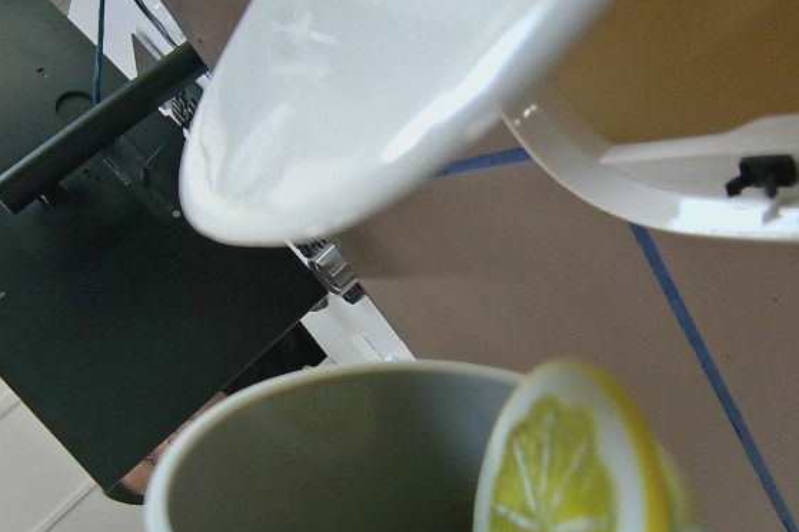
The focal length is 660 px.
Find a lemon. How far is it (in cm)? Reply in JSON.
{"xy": [572, 531], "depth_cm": 11.4}
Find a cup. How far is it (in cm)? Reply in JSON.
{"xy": [308, 509], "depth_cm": 14.4}
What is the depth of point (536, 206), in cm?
43.5
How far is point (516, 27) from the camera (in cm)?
8.2
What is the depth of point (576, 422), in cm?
12.3
